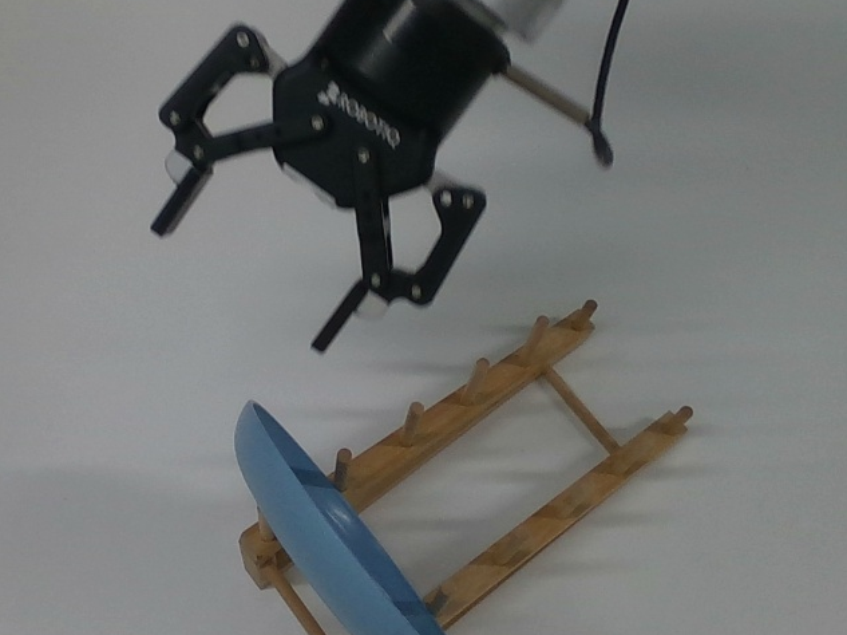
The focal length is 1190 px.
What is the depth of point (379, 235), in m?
0.527
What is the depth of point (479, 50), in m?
0.508
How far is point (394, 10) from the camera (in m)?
0.500
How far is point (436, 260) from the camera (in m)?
0.530
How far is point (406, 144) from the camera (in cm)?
52.8
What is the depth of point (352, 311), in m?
0.541
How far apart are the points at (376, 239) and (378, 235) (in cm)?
0.2
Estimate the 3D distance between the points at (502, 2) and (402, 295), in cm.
13.6
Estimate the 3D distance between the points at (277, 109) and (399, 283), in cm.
9.5
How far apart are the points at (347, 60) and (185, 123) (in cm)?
8.2
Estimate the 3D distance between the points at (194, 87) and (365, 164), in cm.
8.5
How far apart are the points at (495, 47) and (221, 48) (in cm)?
12.1
